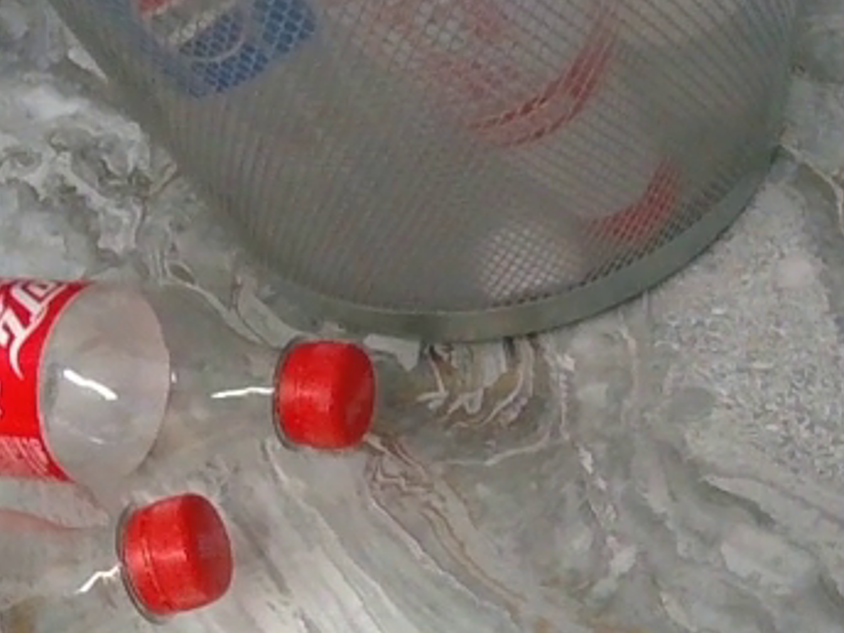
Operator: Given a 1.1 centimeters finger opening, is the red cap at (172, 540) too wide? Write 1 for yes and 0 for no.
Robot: 1
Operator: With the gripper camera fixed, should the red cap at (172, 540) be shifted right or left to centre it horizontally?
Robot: right
